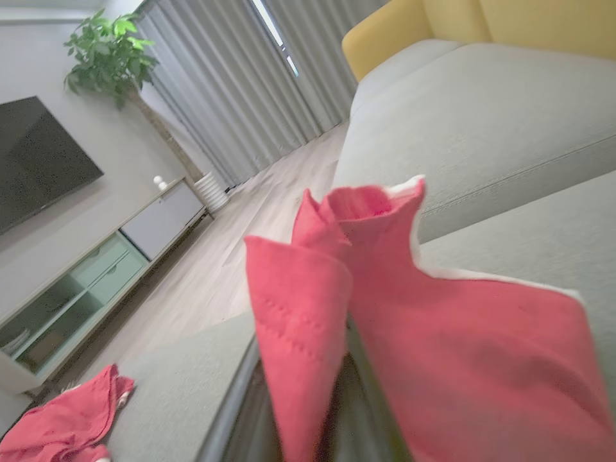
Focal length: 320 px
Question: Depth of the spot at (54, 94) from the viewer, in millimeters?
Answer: 2517 millimeters

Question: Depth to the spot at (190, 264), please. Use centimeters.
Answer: 227.6 centimeters

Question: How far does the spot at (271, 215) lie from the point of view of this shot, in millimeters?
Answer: 2100 millimeters

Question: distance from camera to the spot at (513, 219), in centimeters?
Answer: 28.4 centimeters

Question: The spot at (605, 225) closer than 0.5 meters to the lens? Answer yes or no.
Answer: yes

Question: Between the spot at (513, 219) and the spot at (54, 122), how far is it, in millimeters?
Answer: 3025 millimeters

